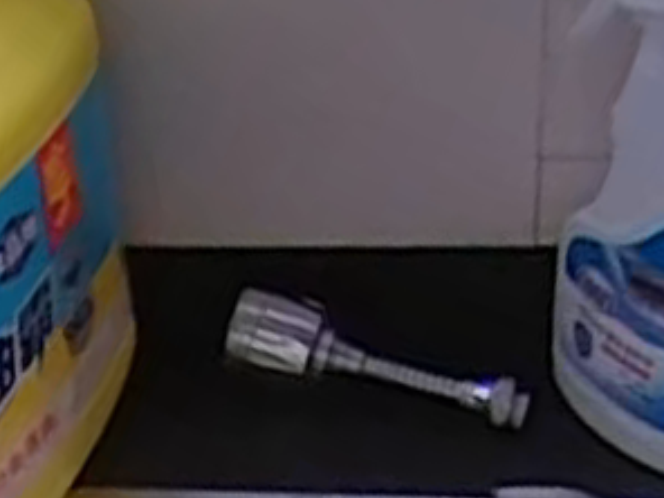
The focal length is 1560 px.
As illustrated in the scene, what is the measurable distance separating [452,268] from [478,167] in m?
0.05

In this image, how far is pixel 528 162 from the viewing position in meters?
0.75

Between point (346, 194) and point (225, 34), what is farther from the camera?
point (346, 194)

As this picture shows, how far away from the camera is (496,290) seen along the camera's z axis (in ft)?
2.58

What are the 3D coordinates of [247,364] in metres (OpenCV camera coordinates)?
(-0.042, 0.058, 0.784)

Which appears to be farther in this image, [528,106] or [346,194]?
[346,194]

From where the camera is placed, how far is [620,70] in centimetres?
65.9

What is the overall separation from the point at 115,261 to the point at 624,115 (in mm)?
250

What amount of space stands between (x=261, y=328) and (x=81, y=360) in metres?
0.12

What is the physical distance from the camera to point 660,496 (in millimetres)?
735

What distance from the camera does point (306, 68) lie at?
2.482ft

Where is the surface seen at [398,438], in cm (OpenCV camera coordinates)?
(3.2, 9.3, 77.7)

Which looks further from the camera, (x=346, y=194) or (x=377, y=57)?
(x=346, y=194)

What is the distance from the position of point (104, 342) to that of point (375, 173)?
0.18 meters

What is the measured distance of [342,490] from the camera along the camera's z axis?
769 millimetres

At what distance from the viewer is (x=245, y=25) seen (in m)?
0.75

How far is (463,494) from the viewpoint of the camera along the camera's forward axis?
74.4 cm

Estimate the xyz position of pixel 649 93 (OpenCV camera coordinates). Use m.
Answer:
(0.132, -0.065, 0.657)

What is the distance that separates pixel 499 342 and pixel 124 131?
254mm

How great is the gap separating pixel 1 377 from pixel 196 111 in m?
0.25

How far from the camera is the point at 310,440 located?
2.593 ft
